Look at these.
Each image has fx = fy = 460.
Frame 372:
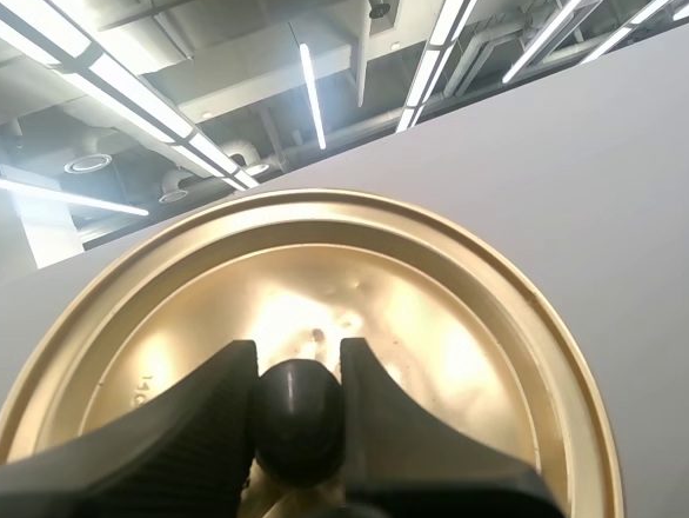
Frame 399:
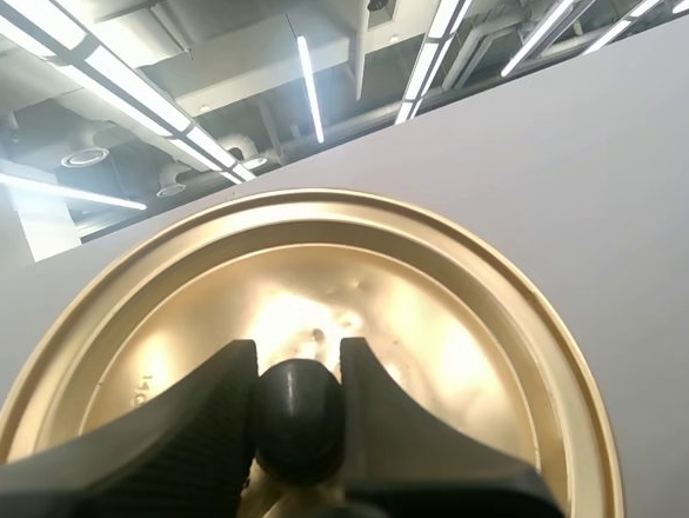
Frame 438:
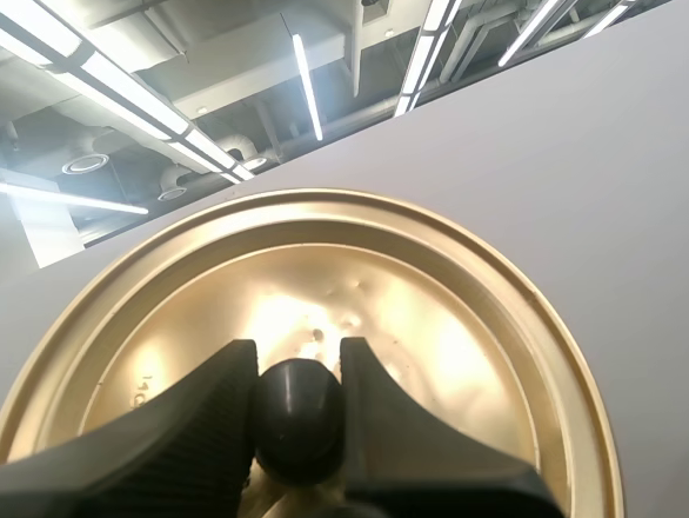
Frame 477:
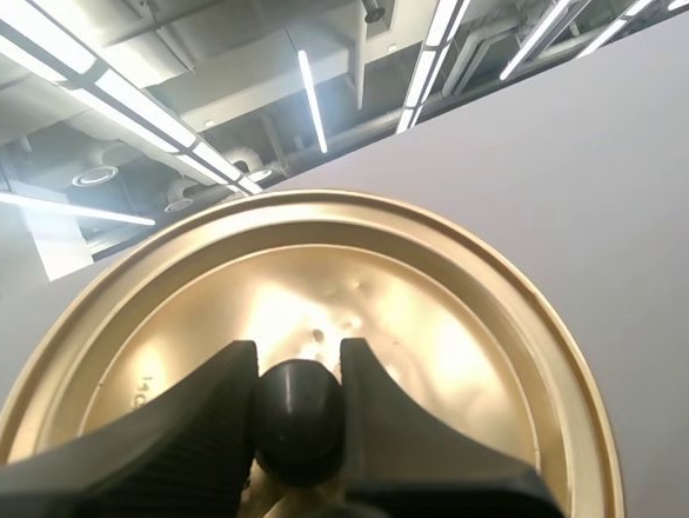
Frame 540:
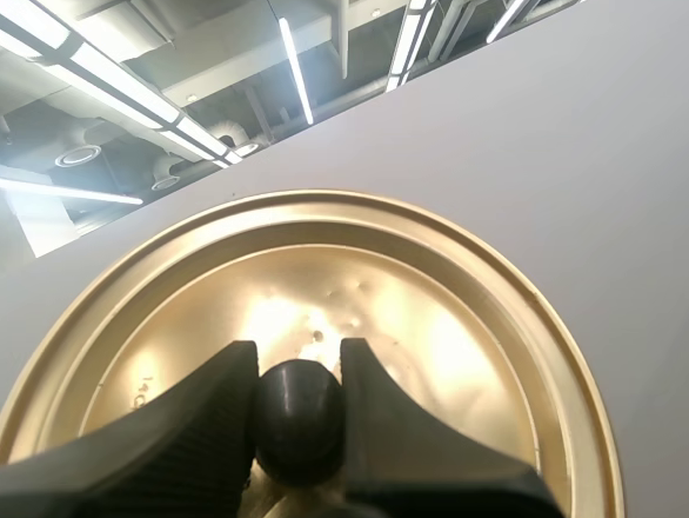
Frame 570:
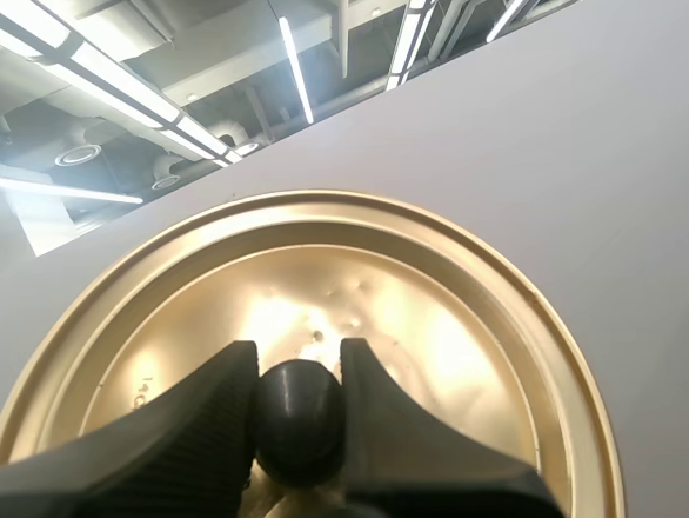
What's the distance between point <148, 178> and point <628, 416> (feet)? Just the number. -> 14.7
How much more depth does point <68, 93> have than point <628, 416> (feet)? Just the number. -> 7.8
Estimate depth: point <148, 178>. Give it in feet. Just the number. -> 14.3
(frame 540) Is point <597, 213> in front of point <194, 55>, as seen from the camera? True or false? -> True.
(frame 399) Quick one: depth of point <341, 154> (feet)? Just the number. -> 1.7
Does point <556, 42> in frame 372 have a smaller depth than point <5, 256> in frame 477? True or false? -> False.
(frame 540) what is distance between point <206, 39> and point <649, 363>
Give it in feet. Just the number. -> 11.1
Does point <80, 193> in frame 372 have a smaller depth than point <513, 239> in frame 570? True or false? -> False.
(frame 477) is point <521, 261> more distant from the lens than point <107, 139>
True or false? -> False.
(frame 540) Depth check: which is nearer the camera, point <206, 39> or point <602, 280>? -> point <602, 280>
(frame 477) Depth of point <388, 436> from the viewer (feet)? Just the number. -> 0.2
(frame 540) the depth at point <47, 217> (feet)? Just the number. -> 13.3
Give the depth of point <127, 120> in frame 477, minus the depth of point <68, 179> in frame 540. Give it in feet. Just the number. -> -4.3
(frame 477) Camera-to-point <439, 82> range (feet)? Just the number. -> 15.4
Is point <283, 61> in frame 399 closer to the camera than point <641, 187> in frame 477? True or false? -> False.
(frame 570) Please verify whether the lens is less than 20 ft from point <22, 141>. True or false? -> True.
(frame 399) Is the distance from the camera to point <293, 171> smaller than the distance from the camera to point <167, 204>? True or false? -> True.
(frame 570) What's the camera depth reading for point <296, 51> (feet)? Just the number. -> 13.2
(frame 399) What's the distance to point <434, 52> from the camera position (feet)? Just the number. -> 11.4
